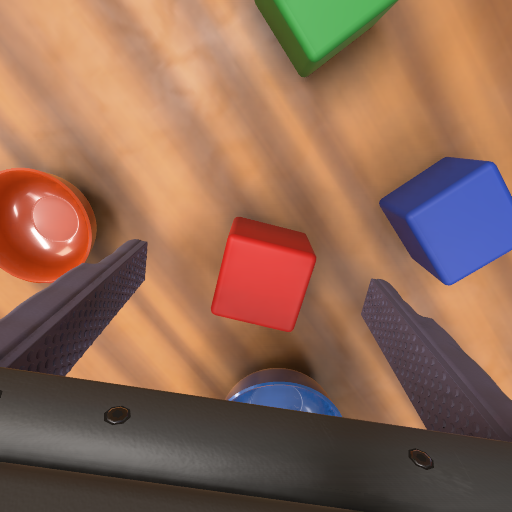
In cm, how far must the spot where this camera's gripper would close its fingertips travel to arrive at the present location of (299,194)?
7.9

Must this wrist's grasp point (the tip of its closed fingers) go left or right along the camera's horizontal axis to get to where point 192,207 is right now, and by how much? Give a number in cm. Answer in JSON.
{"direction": "left", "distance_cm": 4.7}

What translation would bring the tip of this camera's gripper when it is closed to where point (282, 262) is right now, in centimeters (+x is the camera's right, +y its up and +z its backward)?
(1.5, 0.9, -0.4)

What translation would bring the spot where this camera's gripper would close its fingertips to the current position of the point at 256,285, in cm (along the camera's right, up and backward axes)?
(-0.1, -0.5, -0.9)

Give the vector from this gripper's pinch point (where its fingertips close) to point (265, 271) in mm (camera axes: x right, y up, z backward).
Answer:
(5, 4, -6)

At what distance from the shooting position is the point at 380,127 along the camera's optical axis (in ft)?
0.785

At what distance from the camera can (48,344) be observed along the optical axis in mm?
107

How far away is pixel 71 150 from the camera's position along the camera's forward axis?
247 mm

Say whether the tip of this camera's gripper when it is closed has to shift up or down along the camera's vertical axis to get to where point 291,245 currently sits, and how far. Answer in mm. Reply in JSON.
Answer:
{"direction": "up", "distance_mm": 20}

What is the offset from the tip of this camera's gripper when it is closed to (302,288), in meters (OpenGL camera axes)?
(0.027, -0.006, -0.010)

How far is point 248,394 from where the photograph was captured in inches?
11.74

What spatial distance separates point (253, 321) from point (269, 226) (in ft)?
0.222

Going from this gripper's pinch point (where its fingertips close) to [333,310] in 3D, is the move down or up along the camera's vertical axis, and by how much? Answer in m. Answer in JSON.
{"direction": "down", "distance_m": 0.030}

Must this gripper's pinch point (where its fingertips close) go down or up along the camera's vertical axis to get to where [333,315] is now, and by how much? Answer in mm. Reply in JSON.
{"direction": "down", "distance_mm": 34}

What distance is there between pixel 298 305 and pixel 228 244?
5.8 cm

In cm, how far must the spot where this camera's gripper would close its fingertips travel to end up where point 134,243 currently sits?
7.1

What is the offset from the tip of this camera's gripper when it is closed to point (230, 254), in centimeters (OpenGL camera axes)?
(-1.6, 1.4, -0.3)

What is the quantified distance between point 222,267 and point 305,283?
2.01 inches

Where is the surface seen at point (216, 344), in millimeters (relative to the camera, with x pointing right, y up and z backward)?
(-32, -73, -294)

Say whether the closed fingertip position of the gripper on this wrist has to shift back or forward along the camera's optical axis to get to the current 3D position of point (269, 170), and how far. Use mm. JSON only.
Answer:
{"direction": "forward", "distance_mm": 41}
